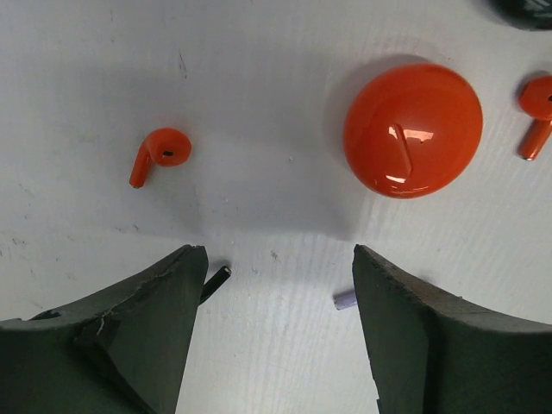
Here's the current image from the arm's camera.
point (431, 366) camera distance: 7.0 centimeters
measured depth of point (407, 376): 8.4 centimeters
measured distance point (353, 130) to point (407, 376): 7.9 centimeters
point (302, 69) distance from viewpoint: 12.4 centimeters
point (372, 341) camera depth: 11.6 centimeters
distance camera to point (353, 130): 12.0 centimeters
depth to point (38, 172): 14.3 centimeters
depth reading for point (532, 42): 12.0 centimeters
